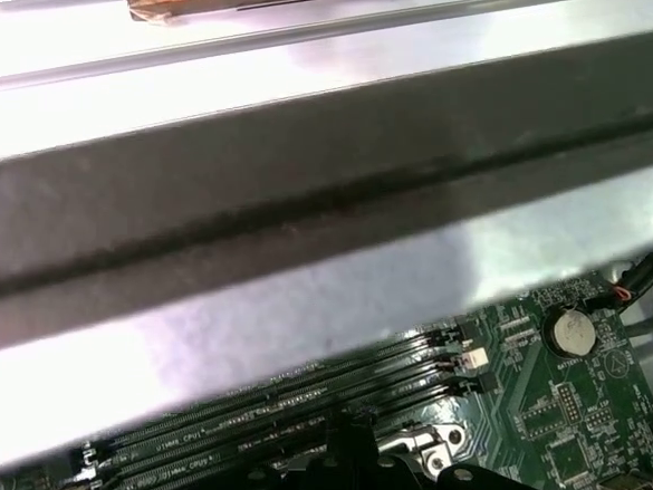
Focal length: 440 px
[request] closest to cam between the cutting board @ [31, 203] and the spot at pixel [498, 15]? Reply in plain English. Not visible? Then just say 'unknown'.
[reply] unknown
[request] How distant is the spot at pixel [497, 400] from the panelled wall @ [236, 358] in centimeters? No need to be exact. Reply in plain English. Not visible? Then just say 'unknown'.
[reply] unknown
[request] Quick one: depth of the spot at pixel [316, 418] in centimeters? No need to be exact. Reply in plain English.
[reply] The distance between the camera and the spot at pixel [316, 418] comes out to 17 cm.
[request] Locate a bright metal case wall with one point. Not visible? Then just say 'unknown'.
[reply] [303, 208]
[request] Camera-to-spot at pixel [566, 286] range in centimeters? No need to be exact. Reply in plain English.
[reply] Looking through the camera, the spot at pixel [566, 286] is about 20 cm away.
